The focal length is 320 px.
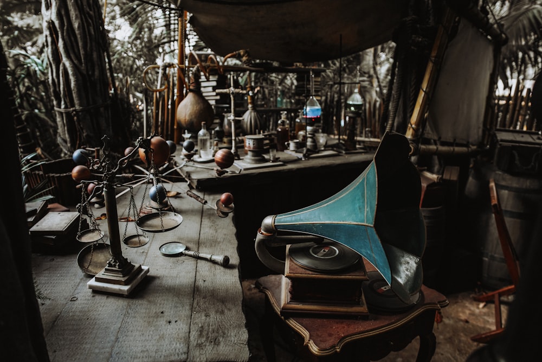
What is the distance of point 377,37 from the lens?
12.7ft

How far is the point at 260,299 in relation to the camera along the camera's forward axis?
122 inches

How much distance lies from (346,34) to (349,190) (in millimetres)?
2941

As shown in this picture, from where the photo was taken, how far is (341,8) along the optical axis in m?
3.32

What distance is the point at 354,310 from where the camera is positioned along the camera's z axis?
4.97 ft

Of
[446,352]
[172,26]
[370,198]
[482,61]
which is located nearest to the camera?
[370,198]

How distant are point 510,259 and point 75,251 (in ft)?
9.96

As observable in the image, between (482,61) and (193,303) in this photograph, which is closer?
(193,303)

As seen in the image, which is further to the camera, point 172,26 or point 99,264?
point 172,26

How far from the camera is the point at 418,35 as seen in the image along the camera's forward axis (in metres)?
2.77

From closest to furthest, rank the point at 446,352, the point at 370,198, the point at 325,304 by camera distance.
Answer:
the point at 370,198
the point at 325,304
the point at 446,352

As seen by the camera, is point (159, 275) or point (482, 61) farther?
point (482, 61)

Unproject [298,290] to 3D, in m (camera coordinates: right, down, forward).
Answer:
(0.13, 0.54, 1.56)

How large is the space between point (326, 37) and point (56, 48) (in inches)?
109

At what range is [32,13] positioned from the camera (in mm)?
6668

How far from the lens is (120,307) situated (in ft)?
4.17

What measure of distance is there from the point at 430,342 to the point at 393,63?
8.16 ft

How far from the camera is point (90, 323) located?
1183 millimetres

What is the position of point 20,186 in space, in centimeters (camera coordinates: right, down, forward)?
(-49, 1, 62)

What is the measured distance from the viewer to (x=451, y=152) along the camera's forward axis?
3.10 metres

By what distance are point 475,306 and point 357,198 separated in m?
2.51

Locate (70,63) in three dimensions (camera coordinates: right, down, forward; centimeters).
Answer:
(-167, -98, 264)

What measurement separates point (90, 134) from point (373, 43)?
11.2 feet
